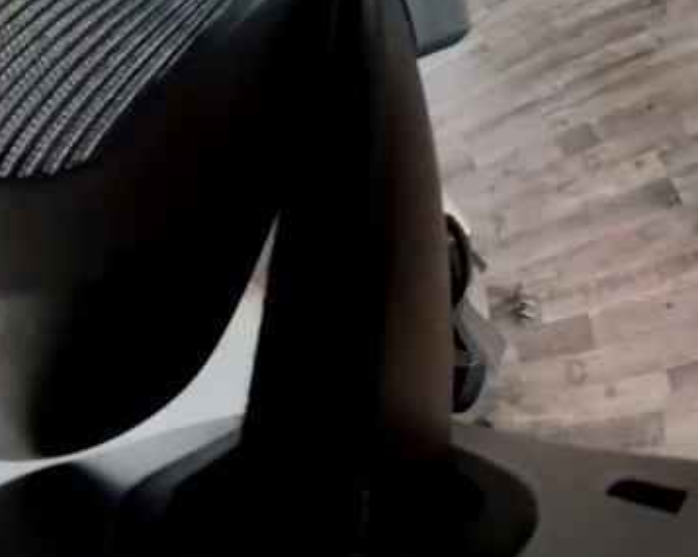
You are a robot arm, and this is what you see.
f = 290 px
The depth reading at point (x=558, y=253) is 83.0 centimeters.
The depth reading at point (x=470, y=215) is 106.1 centimeters.
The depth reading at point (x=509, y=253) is 93.5 centimeters.
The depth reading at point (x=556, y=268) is 82.4 centimeters.
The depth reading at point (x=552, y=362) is 77.5 centimeters.
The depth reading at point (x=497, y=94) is 107.3 centimeters.
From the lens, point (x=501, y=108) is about 105.4 centimeters away.
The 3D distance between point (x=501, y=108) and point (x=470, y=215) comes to 49.5 centimeters.
